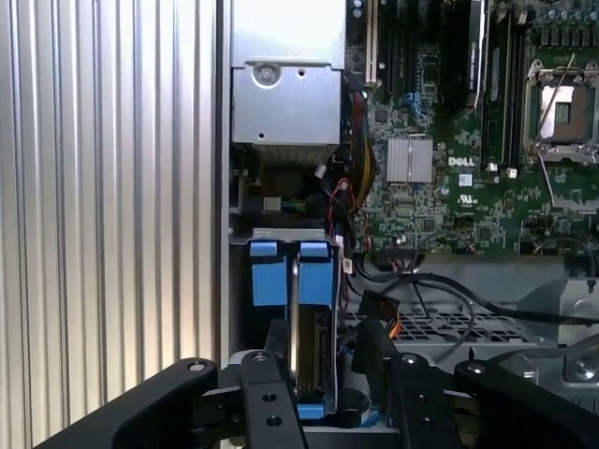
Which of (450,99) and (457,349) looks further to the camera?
(450,99)

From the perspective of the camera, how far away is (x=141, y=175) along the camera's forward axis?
1.249ft

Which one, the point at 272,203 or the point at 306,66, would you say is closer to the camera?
the point at 306,66

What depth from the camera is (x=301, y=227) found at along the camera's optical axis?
27.1cm

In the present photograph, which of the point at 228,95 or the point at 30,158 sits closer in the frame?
the point at 228,95

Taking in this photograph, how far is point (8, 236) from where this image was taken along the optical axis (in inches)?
15.11

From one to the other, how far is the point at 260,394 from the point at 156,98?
0.362 meters

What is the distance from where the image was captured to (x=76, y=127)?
0.374m

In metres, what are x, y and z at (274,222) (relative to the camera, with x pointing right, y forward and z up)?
(-0.019, 0.276, 0.005)

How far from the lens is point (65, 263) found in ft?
1.261

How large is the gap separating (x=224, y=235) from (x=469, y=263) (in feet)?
0.924

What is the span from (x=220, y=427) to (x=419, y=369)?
5.9 cm

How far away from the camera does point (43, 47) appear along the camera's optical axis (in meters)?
0.368

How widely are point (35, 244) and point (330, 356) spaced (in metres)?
0.336

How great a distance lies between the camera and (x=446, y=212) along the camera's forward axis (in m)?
0.372

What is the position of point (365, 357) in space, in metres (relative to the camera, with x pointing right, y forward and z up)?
(0.025, 0.139, -0.049)

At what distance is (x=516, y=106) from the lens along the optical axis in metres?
0.355

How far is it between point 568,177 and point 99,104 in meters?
0.484

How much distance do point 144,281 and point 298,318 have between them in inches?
8.71

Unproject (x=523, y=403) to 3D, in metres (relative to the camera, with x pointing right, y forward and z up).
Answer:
(0.055, 0.089, -0.043)

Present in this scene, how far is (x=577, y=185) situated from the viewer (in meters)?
0.374

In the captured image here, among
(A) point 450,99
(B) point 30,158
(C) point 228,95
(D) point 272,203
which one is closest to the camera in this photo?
(C) point 228,95

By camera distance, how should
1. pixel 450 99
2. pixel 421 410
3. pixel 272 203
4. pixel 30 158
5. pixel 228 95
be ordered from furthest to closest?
1. pixel 30 158
2. pixel 450 99
3. pixel 272 203
4. pixel 228 95
5. pixel 421 410
